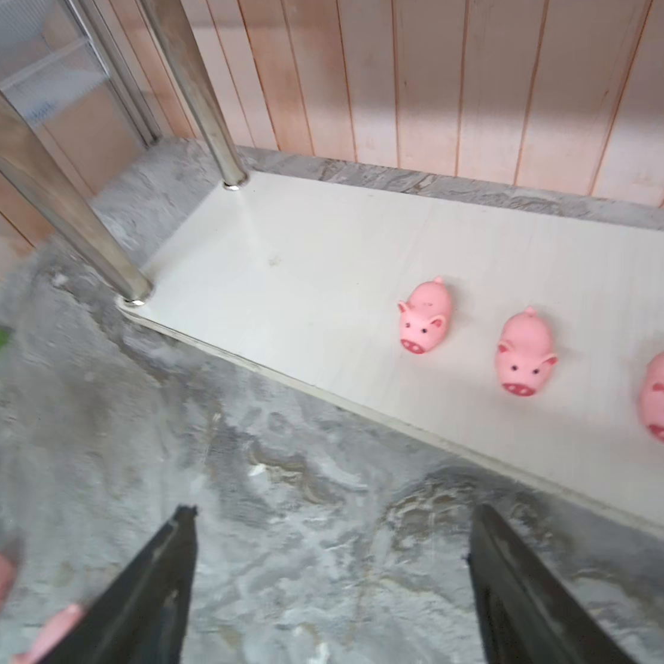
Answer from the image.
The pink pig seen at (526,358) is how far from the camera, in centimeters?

Roughly 23.4 centimeters from the viewpoint.

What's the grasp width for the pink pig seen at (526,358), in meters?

That'd be about 0.034 meters.

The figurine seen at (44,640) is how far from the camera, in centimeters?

I'd say 25.8 centimeters.

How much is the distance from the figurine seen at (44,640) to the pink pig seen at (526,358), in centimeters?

Looks like 34.6 centimeters.

